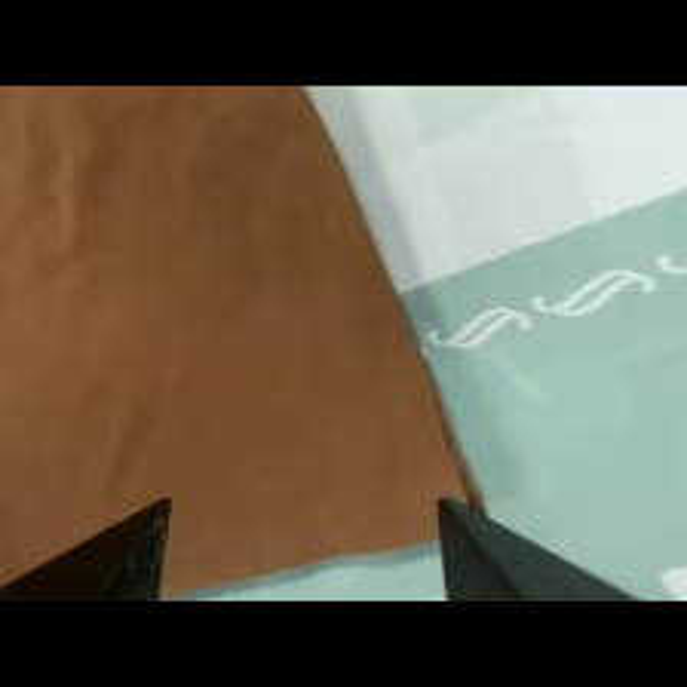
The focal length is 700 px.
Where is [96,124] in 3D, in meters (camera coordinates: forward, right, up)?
(0.291, -0.083, 0.106)

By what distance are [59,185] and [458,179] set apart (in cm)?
17.3

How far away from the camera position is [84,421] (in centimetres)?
32.7

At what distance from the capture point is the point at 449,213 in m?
0.234

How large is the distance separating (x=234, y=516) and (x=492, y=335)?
0.460ft

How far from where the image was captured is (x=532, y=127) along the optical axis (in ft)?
0.704

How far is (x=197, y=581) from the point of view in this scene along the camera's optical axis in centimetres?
33.0

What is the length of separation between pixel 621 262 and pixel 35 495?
280 millimetres

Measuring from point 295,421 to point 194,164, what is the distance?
10.9cm

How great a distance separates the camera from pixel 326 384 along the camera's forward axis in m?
0.269

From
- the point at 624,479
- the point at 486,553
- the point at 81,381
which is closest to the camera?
the point at 486,553

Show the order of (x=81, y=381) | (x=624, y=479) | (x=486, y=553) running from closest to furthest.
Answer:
(x=486, y=553) → (x=624, y=479) → (x=81, y=381)

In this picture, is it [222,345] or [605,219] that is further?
[222,345]

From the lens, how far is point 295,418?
0.918 ft

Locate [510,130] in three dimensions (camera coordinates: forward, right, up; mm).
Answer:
(218, 66, 78)

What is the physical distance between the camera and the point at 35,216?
0.312m

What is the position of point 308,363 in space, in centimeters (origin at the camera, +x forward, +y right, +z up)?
(27.1, 0.4, 0.7)

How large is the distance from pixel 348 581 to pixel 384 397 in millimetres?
84

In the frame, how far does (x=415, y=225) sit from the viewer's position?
0.241 meters

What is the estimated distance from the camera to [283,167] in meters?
0.256

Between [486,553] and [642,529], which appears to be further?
[642,529]

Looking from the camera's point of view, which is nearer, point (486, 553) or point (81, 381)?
point (486, 553)
